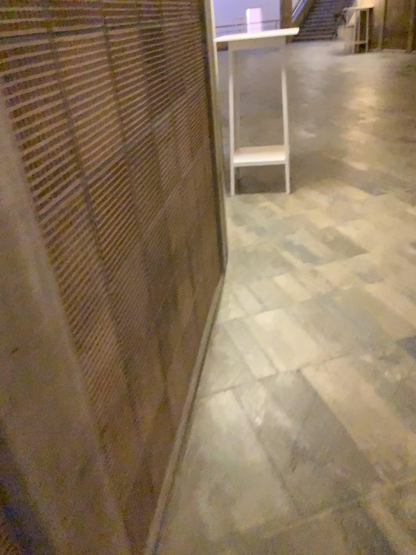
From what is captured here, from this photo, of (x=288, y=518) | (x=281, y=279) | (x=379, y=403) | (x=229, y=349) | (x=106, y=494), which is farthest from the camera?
(x=281, y=279)

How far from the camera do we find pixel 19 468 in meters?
0.67

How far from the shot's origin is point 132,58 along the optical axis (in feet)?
3.83

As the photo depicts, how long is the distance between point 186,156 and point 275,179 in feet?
8.02

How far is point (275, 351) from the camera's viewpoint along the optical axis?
6.82ft

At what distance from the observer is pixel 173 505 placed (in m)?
1.44

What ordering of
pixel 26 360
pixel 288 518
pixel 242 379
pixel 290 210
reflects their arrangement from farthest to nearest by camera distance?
pixel 290 210, pixel 242 379, pixel 288 518, pixel 26 360

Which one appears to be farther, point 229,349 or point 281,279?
point 281,279

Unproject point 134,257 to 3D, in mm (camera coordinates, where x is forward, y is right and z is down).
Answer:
(1204, -191, -35)

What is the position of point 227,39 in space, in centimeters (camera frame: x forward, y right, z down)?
(330, 15, -167)

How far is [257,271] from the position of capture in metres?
2.73

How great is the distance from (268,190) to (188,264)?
2.25 m

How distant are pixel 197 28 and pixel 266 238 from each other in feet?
4.80

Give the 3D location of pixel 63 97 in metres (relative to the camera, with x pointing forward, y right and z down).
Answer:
(0.81, -0.25, -0.31)

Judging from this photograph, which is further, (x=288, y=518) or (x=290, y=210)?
(x=290, y=210)

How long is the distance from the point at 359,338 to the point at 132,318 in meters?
1.30

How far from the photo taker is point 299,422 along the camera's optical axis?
1696 mm

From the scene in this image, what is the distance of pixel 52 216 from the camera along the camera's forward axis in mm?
760

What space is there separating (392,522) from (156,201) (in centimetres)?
118

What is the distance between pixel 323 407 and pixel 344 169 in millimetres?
3048

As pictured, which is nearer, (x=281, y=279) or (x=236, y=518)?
(x=236, y=518)

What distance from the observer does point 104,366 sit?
100 cm

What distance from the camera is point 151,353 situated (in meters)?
1.39
